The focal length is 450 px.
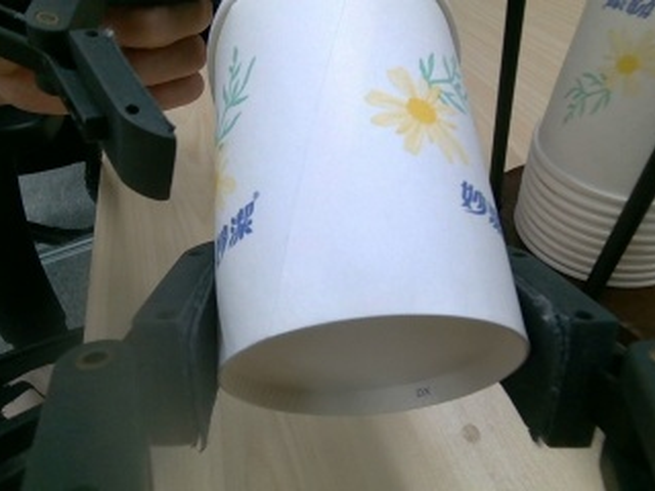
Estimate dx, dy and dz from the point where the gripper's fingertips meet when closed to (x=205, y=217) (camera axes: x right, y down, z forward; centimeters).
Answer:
(-8.0, -2.3, 15.8)

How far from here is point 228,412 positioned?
0.596 ft

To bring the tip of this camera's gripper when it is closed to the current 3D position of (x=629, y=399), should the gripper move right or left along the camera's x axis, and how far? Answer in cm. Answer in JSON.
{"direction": "right", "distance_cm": 3.6}

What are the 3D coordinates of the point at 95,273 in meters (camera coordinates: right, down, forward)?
(-0.133, 0.016, 0.249)

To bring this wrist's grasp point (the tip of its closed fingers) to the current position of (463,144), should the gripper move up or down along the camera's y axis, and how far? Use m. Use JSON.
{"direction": "up", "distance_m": 0.022}

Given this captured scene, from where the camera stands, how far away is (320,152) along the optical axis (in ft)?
0.206

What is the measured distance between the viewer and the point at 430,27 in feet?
0.261

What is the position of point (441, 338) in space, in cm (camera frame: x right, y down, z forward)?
(1.6, 1.3, 6.3)

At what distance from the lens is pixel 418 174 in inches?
2.43

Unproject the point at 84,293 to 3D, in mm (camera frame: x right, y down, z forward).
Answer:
(-635, 126, 1138)

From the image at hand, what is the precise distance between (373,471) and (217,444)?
0.061 metres

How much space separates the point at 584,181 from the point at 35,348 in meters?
0.461

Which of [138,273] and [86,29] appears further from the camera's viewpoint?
[138,273]

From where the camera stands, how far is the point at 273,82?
71 mm

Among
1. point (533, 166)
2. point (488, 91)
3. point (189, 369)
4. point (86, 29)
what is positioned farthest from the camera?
point (488, 91)

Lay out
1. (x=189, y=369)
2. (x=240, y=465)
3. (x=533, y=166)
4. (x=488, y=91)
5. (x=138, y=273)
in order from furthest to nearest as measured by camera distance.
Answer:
1. (x=488, y=91)
2. (x=138, y=273)
3. (x=533, y=166)
4. (x=240, y=465)
5. (x=189, y=369)

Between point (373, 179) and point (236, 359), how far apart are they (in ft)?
0.104

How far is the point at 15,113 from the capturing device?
0.297 metres

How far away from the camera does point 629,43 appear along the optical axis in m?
0.133

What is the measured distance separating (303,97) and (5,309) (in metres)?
0.441

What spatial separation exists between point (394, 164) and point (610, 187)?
5.17 inches

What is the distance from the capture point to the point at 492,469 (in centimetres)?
15.6

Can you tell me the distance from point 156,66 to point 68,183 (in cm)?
161.3

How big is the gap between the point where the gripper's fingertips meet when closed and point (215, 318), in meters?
0.047

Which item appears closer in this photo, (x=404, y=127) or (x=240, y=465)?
(x=404, y=127)

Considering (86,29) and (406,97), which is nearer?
(406,97)

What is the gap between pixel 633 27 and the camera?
13.0cm
